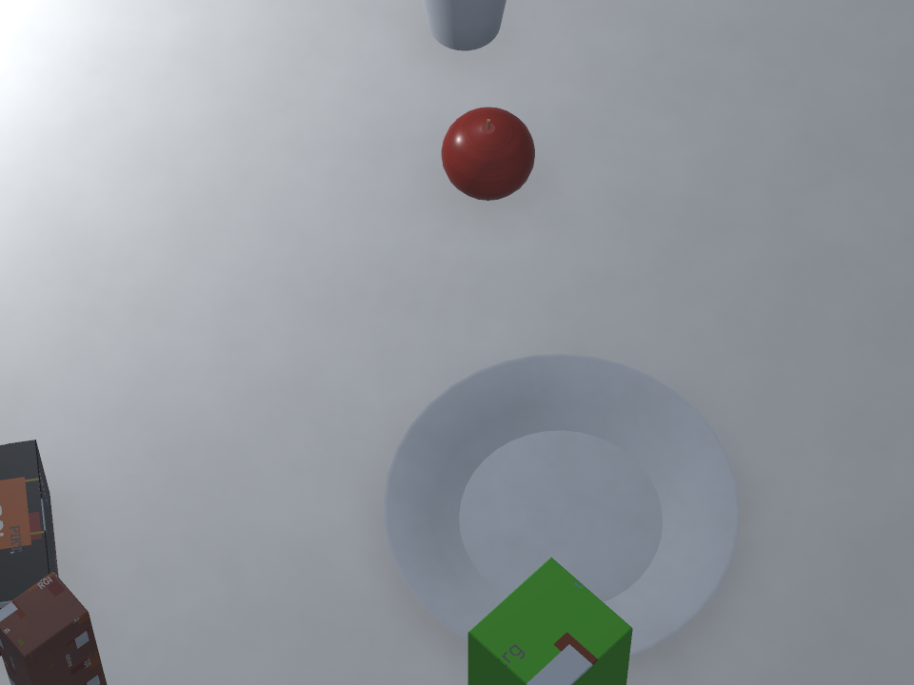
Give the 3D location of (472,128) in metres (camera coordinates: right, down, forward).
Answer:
(0.012, -0.160, 2.122)

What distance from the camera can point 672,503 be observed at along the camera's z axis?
2.018m

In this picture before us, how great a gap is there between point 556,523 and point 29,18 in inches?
24.30

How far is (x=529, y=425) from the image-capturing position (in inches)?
80.85

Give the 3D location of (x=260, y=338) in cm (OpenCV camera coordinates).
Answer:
(-14.6, -0.3, 210.1)

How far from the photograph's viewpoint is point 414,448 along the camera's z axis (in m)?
2.027

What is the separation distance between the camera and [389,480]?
6.593 feet

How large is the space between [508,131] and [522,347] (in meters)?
0.164

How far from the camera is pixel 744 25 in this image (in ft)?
7.397

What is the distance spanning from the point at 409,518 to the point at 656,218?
32.7 cm

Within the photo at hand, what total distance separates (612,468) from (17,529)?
1.400ft

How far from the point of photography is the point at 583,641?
1.723 meters

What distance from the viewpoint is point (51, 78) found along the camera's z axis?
222.9 centimetres

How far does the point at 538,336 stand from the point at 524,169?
0.129 meters

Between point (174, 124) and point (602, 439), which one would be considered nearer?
point (602, 439)

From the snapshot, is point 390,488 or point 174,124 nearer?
point 390,488

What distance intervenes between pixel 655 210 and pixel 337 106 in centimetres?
26.4

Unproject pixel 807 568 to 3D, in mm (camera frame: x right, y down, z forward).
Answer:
(247, 159, 1998)

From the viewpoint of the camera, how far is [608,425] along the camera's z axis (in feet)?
6.731

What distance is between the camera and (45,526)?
6.337ft
